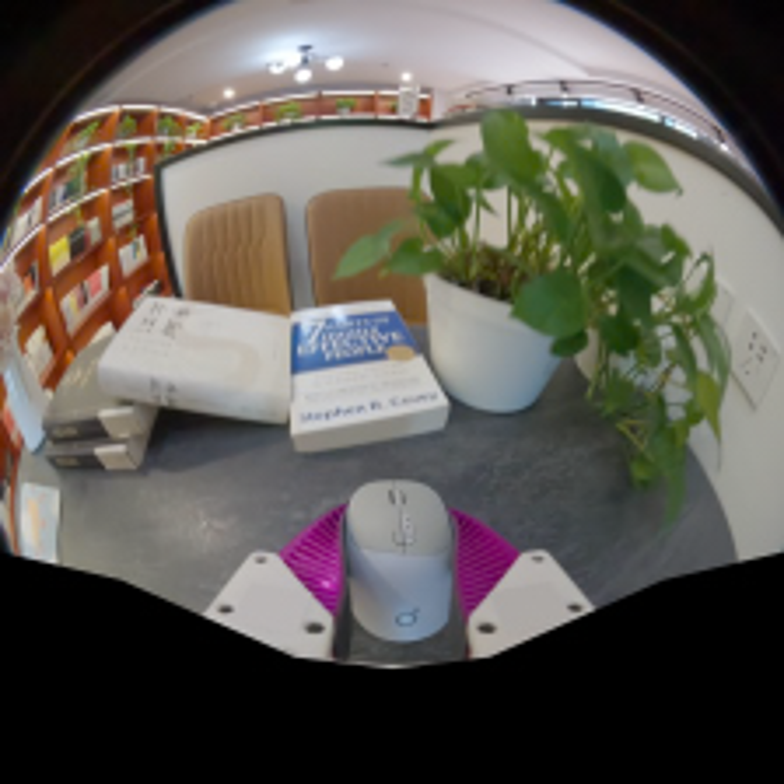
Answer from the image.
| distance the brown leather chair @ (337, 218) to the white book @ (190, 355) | 65.7 cm |
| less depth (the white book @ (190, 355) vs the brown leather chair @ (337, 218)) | the white book |
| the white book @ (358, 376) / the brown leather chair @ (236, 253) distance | 94.0 cm |
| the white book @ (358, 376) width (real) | 13.8 cm |
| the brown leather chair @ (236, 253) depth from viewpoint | 91.3 cm |
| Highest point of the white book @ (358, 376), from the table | 3.4 cm |
